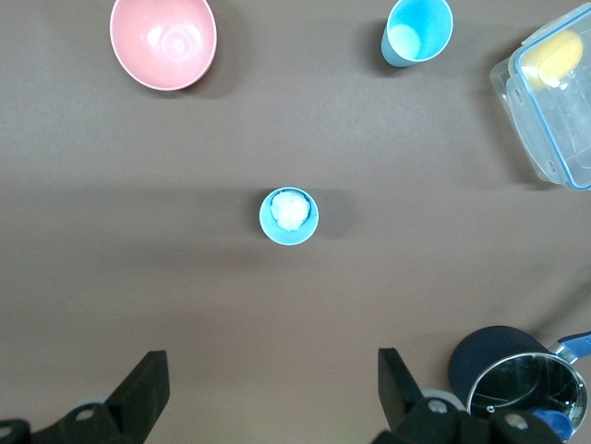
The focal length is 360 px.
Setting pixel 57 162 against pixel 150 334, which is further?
pixel 150 334

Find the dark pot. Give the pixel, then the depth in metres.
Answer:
(513,376), 0.566 metres

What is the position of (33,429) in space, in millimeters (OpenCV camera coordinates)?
(-470, 366, 632)

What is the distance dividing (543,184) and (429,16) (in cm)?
29.6

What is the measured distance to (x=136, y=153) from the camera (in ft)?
1.740

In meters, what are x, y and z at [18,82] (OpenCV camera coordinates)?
(-0.405, -0.203, 0.512)

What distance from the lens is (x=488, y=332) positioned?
0.567 m

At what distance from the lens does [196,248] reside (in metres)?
0.559

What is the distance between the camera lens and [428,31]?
0.469m

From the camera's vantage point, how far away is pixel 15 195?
0.546 metres

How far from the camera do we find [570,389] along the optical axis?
20.50 inches

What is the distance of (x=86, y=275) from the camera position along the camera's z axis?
571 mm

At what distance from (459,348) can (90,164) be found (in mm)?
647

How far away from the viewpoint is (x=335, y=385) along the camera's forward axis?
0.605 metres

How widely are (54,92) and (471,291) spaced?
70.0 centimetres

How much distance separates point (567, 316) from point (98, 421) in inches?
27.12

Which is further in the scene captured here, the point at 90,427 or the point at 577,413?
the point at 577,413

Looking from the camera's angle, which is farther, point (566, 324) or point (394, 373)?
point (566, 324)
